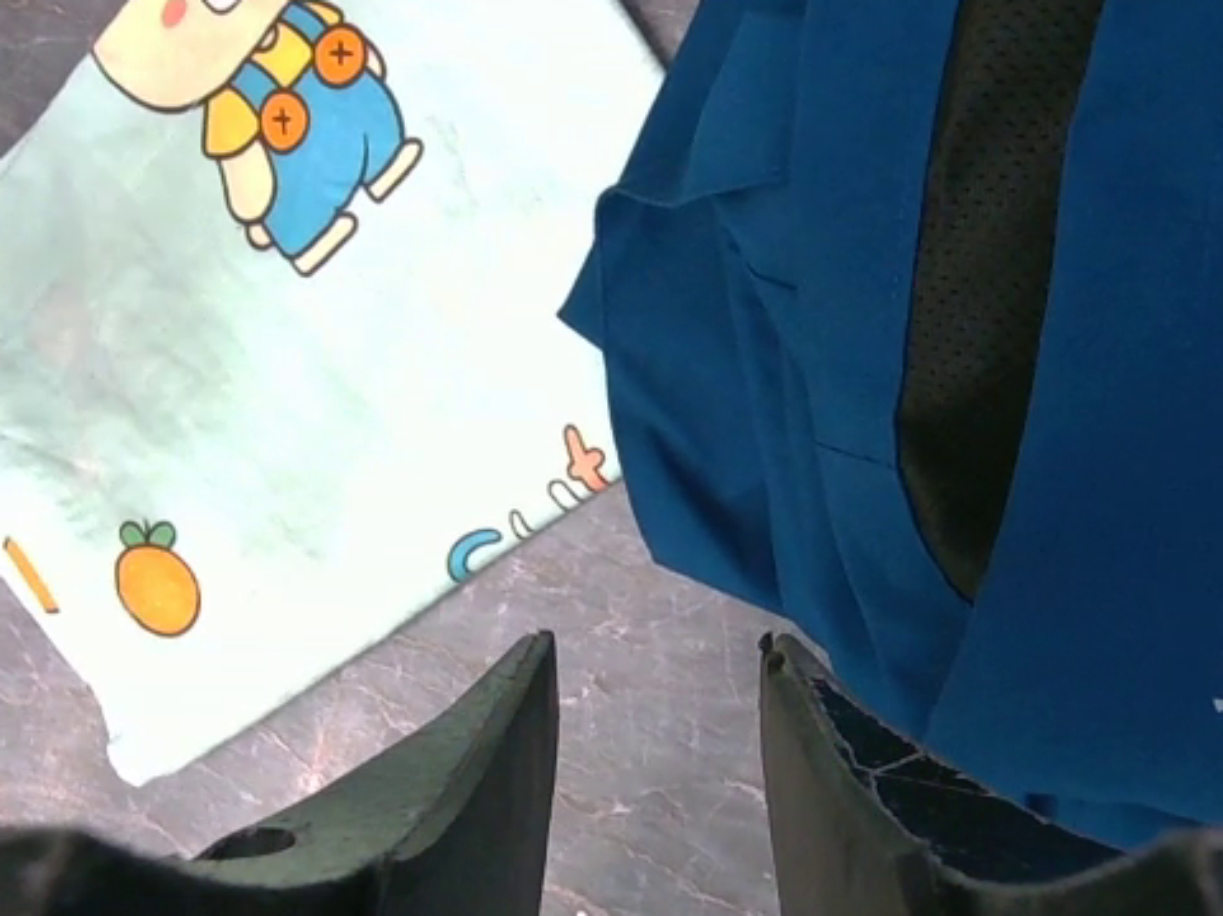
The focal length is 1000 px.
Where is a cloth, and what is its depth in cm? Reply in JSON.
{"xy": [237, 365], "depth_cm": 30.8}
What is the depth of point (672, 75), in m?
0.224
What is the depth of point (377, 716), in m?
0.328
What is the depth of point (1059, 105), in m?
0.153
